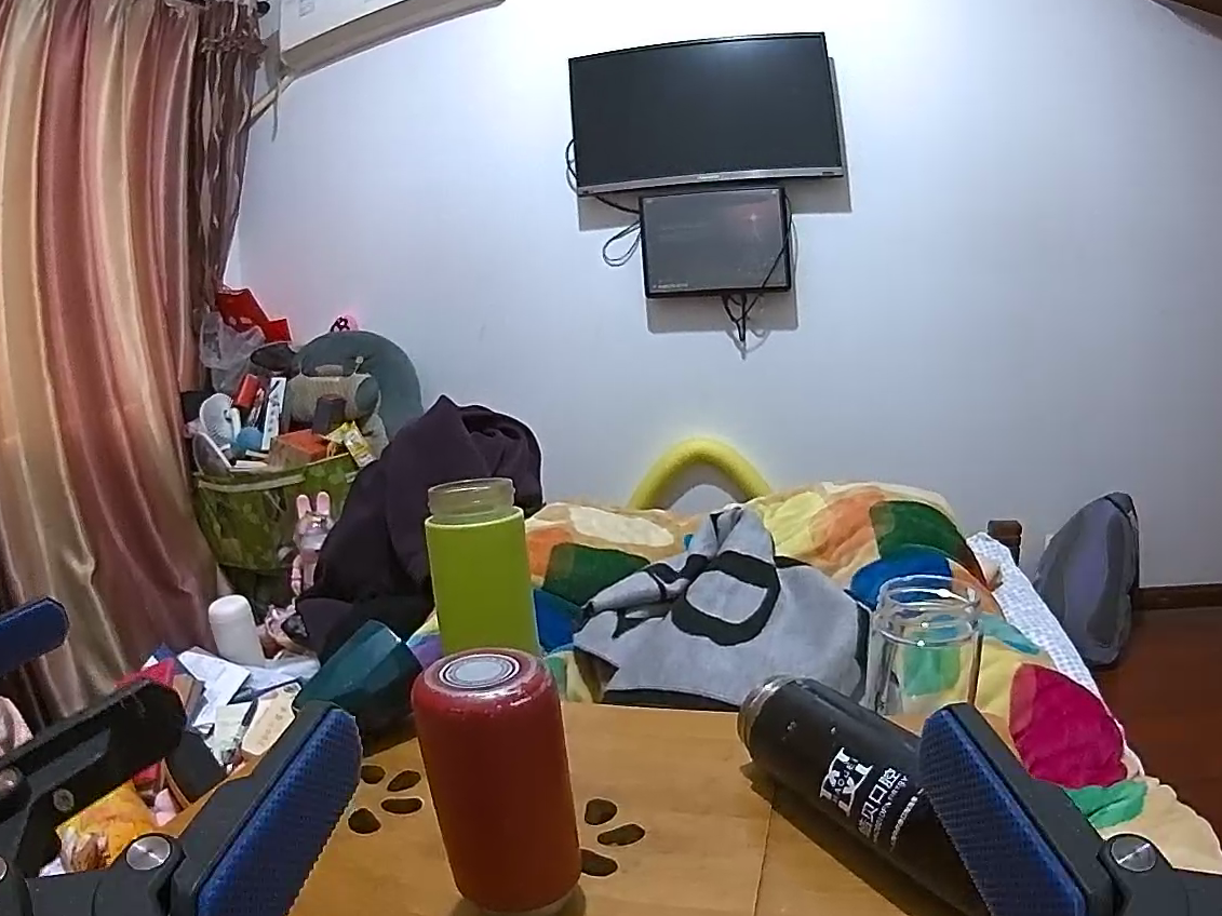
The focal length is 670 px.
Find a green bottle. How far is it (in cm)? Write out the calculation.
Pixel: (478, 550)
Endpoints: (431, 575), (529, 564)
Span in the image = √((529 - 431)² + (575 - 564)²) = 99 px
Actual span ≈ 6.1 cm
Distance = focal length · actual span / span in the image = 670 · 6.1 / 99 = 41.3 cm
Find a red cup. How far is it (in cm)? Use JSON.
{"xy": [489, 725], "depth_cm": 23.8}
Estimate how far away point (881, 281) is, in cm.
166.4
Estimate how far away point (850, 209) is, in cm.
162.0
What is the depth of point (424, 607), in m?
0.988
